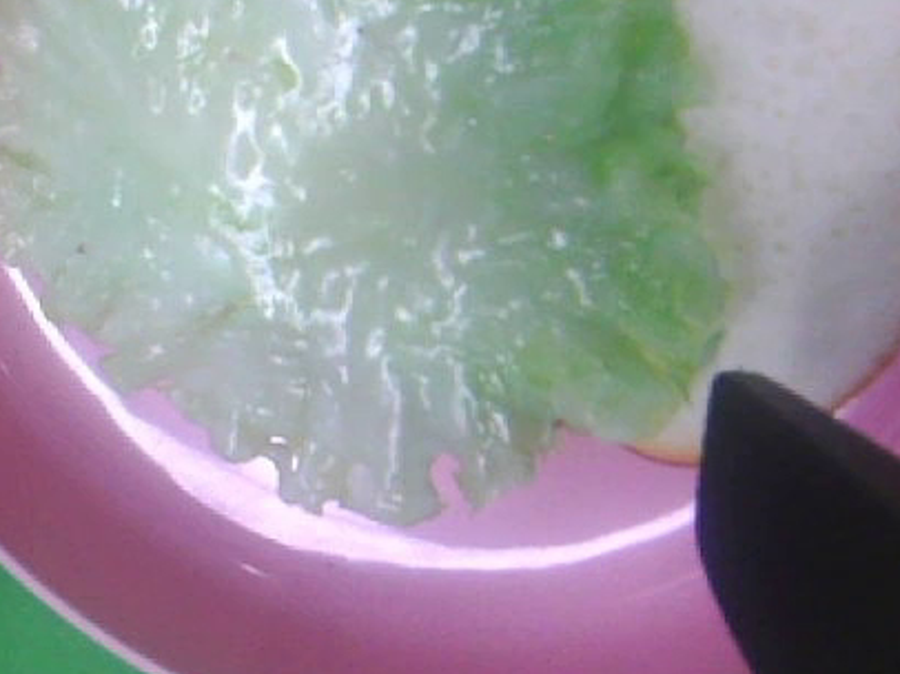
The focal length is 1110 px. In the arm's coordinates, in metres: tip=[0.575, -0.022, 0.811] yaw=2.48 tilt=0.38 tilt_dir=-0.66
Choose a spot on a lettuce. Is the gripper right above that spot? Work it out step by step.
Lettuce: pixel (340, 136)
Going straight down, the gripper lands at: (420, 307)
Gap right in the image ≈ -0.013 m
Gap up in the image ≈ 0.024 m
Image right, in the arm's axes = (cos(yaw), sin(yaw)) = (cos(2.48), sin(2.48)) = (-0.789, 0.614)
Image up, in the arm's axes = (-sin(yaw), cos(yaw)) = (-0.614, -0.789)
Move = gap right · image right + gap up · image up = -0.013 · (-0.789, 0.614) + 0.024 · (-0.614, -0.789) = (-0.004, -0.027) m
New position = tip + move = (0.575, -0.022) + (-0.004, -0.027) = (0.571, -0.049) m
Length of the move = √((-0.004)² + (-0.027)²) = 0.027 m
Lined up (within 0.02 m)? 0.027 ≥ 0.02, so no
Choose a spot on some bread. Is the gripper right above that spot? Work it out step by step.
Bread: pixel (808, 23)
Going straight down, the gripper lands at: (420, 307)
Gap right in the image ≈ 0.043 m
Gap up in the image ≈ 0.045 m
Image right, in the arm's axes = (cos(yaw), sin(yaw)) = (cos(2.48), sin(2.48)) = (-0.789, 0.614)
Image up, in the arm's axes = (-sin(yaw), cos(yaw)) = (-0.614, -0.789)
Move = gap right · image right + gap up · image up = 0.043 · (-0.789, 0.614) + 0.045 · (-0.614, -0.789) = (-0.062, -0.009) m
New position = tip + move = (0.575, -0.022) + (-0.062, -0.009) = (0.513, -0.031) m
Length of the move = √((-0.062)² + (-0.009)²) = 0.063 m
Lined up (within 0.02 m)? 0.063 ≥ 0.02, so no
